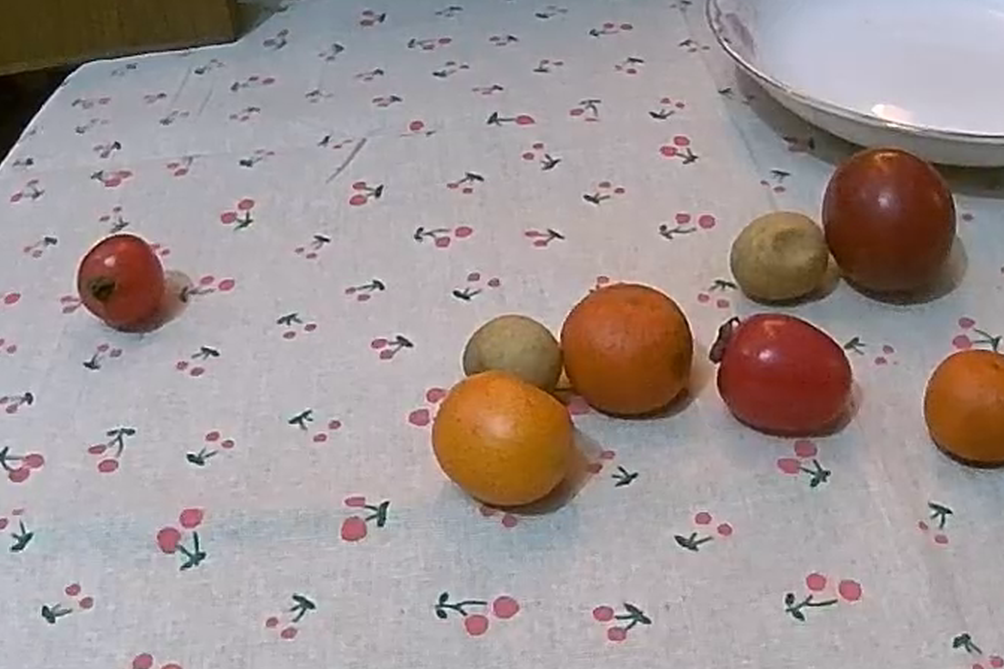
- Suppose someone pokes the dark red fruit @ (783, 369) so it slides right in the picture; does it go away from the centre or toward the centre of the frame?
- Away from the centre.
- From which side should air be blown at the white flowered plate @ (949, 45) to move it away from the photo's middle, right or left?
- Left.
- Would you be wrong to say the small tan fruit @ (783, 254) is in neither the centre nor the left of the picture?
- No.
- Sweeping your eyes across from the right edge, would the dark red fruit @ (783, 369) be seen after or before the midpoint?
- Before.
- Treating the image as a 2D array with row 0 at the bottom, is the dark red fruit @ (783, 369) in a higher-numbered row than the small tan fruit @ (783, 254)?
- No.
